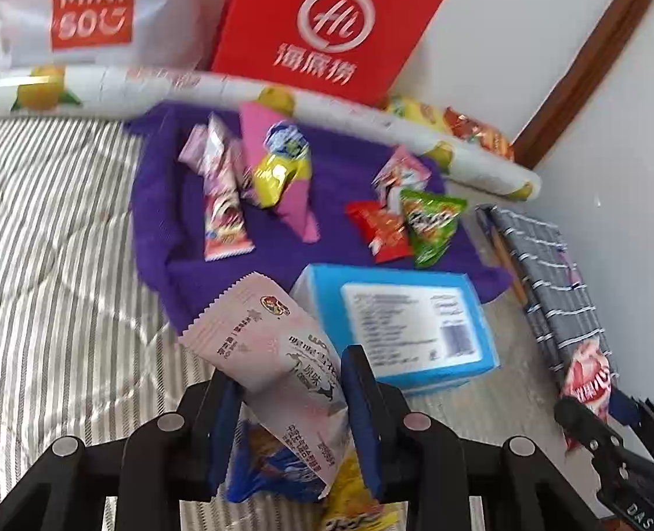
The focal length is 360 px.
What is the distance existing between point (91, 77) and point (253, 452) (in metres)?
0.349

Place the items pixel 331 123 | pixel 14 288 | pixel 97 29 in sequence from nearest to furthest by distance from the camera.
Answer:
pixel 14 288, pixel 97 29, pixel 331 123

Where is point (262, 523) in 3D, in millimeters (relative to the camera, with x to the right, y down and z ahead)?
(-35, 156, 172)

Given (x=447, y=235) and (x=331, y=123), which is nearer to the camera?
(x=447, y=235)

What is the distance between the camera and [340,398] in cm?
10.9

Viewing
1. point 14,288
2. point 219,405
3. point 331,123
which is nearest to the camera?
point 219,405

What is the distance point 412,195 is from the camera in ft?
1.180

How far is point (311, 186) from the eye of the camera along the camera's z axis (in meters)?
0.364

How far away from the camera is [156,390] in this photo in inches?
7.64

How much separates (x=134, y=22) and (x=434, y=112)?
1.557ft

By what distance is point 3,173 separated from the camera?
21.4 centimetres

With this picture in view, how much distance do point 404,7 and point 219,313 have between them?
0.400 meters

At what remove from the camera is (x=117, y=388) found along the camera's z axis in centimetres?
18.2

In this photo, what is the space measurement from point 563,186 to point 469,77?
0.328 metres

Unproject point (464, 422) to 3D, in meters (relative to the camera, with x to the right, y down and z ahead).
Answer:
(0.125, 0.138, 0.280)

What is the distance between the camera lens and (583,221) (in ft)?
2.013

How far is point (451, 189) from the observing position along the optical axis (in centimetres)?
52.3

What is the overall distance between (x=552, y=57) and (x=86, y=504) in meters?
0.861

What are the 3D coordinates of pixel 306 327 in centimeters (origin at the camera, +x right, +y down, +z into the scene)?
(-0.6, 1.9, 10.7)

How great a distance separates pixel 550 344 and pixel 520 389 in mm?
93

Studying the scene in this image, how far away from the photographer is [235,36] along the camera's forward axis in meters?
0.317

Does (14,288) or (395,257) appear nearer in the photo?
(14,288)

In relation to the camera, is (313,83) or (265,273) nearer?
(265,273)
